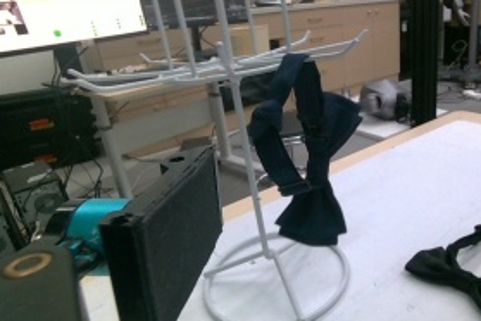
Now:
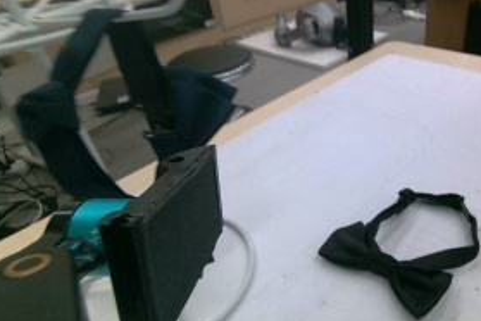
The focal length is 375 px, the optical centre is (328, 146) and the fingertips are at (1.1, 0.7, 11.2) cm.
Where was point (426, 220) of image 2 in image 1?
out of view
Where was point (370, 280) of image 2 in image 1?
[453, 293]
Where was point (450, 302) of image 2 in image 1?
out of view
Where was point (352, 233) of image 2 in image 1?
[434, 254]
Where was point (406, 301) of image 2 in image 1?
out of view
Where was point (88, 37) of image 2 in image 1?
[293, 71]
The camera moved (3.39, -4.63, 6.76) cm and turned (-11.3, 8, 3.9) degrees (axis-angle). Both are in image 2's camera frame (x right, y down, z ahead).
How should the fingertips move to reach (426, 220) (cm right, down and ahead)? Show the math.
Same point in image 1: out of view, so can't triangulate
Depth by eye ≈ 32.9 cm
Right of the camera = (x - centre x) · depth / focal length = (426 - 328) · 32.9 / 375 = 8.6 cm
Down from the camera = (y - centre y) · depth / focal length = (220 - 146) · 32.9 / 375 = 6.5 cm
From the fingertips = (right, down, depth) - fingertips = (8.6, 6.5, 32.9) - (1.1, 0.7, 11.2) = (7.5, 5.8, 21.7) cm
Would the fingertips close on that exact spot? no
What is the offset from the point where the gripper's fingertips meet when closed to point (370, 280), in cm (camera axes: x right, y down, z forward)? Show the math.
Same point in image 1: (453, 293)
Lens distortion: small
Without the rotation = (453, 293) rotated by (11.3, -8, -3.9) degrees = (399, 203)
Parallax in y = 203 - 280 = -77 px
Pixels from centre = 203 - 146 = 57 px
Depth = (focal length · move down - pixels from centre · move ahead) / parallax = (375 · (-4.63) - 57 · 6.76) / (-77) = (-1736.25 - 385.32) / (-77) = -2121.57 / (-77) = 27.6 cm
Right of the camera = (x - centre x) · depth / focal length = (370 - 328) · 27.6 / 375 = 3.1 cm
Down from the camera = (y - centre y) · depth / focal length = (280 - 146) · 27.6 / 375 = 9.9 cm
From the fingertips = (right, down, depth) - fingertips = (3.1, 9.9, 27.6) - (1.1, 0.7, 11.2) = (2.0, 9.2, 16.4) cm
Would the fingertips close on that exact spot? no
